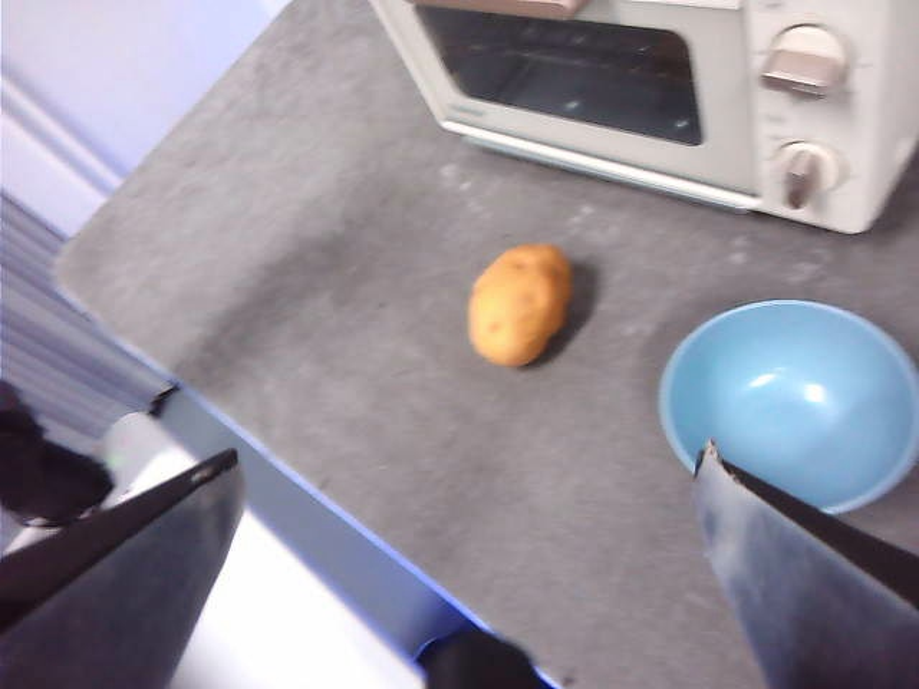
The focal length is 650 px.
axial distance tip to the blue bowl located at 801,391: 9.0in.
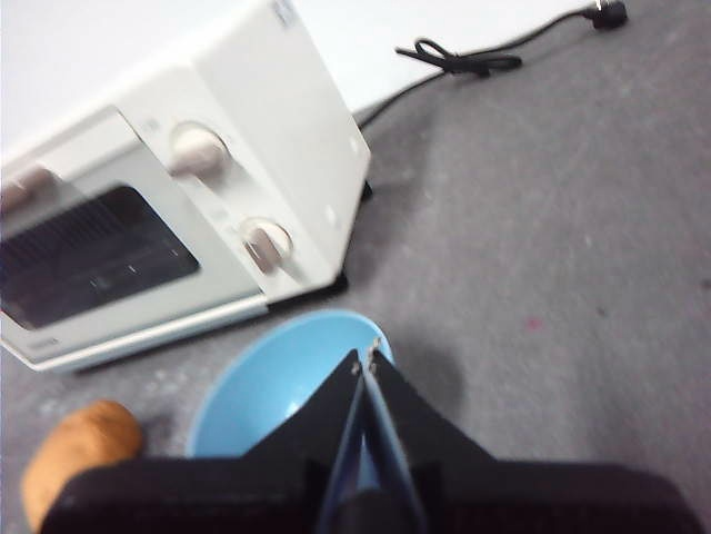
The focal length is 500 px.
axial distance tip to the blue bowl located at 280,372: 6.2in.
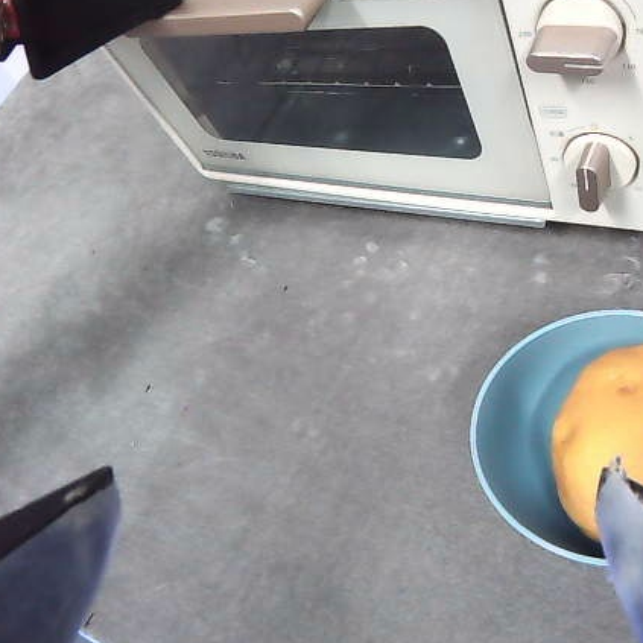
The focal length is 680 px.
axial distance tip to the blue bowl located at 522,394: 8.0in.
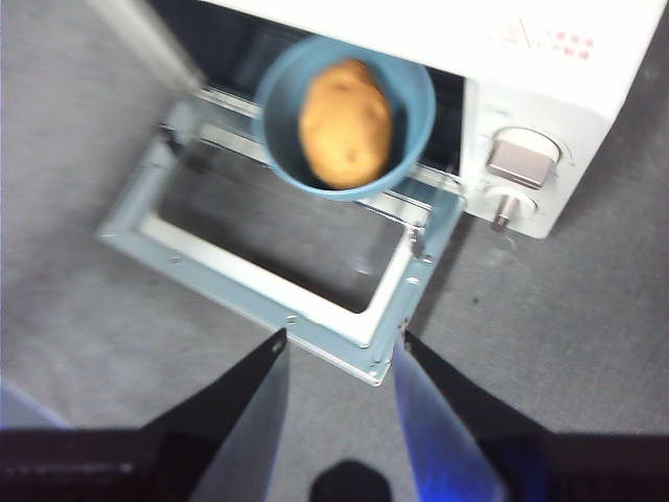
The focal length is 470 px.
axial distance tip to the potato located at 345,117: 8.1in.
